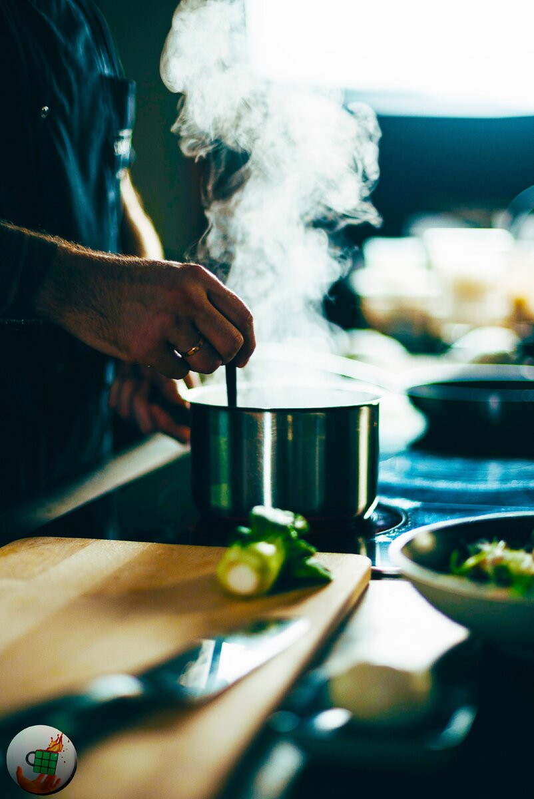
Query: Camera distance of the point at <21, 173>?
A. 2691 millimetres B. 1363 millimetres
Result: B.
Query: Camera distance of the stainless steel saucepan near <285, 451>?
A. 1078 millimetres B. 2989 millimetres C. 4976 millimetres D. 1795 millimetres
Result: A.
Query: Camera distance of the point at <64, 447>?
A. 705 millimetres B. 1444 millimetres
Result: B.
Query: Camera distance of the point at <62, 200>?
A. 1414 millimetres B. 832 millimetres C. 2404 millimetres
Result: A.
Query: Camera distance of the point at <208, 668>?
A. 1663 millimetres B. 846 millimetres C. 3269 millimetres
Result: B.
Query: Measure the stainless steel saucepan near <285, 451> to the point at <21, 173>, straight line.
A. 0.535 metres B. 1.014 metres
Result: A.
